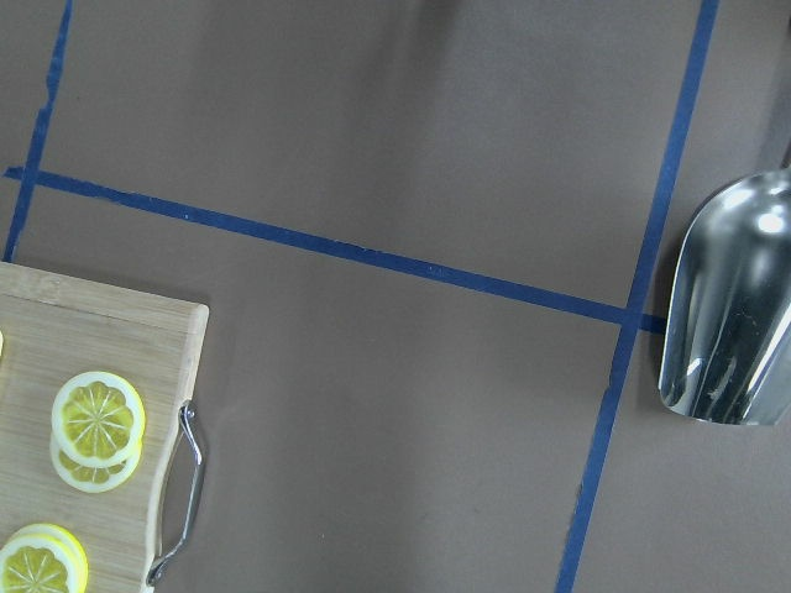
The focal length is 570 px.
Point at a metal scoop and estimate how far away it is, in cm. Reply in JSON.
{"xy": [731, 302], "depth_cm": 32.3}
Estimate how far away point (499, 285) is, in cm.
35.5
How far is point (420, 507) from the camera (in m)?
0.358
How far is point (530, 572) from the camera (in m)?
0.352
